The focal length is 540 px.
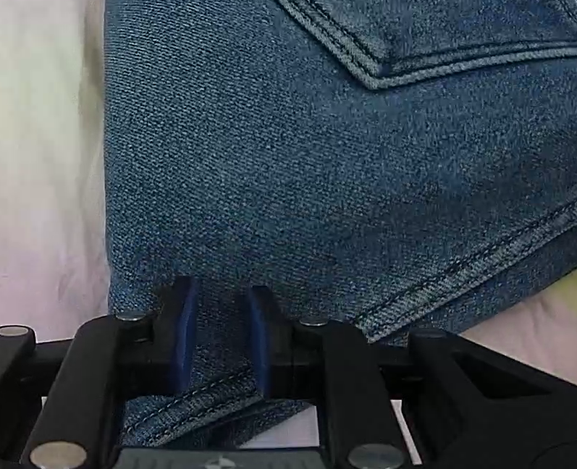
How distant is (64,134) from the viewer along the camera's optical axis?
0.611ft

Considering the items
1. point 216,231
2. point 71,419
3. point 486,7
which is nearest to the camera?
point 71,419

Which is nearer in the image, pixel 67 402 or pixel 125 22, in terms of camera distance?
pixel 67 402

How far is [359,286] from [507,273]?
0.060 metres

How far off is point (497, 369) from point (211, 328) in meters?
0.084

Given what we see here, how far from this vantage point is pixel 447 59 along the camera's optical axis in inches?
7.37

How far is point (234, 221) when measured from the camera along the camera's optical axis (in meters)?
0.156

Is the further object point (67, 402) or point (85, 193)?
point (85, 193)

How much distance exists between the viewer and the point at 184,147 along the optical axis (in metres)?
0.156

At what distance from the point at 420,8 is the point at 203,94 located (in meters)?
0.094

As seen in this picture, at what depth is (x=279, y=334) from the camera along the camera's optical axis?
0.113m

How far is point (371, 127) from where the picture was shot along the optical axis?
173mm

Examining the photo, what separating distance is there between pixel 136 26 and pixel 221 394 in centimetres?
12.0

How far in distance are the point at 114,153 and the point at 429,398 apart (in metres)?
0.115

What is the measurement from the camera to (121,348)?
9.7 centimetres

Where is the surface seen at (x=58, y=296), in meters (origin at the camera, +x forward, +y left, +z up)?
(0.170, 0.078, -0.023)

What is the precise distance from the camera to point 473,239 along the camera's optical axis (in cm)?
17.7

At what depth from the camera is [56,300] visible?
0.170 m

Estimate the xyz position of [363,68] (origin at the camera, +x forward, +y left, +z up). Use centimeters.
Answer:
(17.7, -2.7, 5.7)

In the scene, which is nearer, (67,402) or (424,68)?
(67,402)

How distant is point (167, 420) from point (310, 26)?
136 millimetres

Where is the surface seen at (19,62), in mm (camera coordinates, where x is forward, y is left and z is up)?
(192, 111, 70)

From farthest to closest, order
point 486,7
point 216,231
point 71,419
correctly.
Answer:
point 486,7, point 216,231, point 71,419
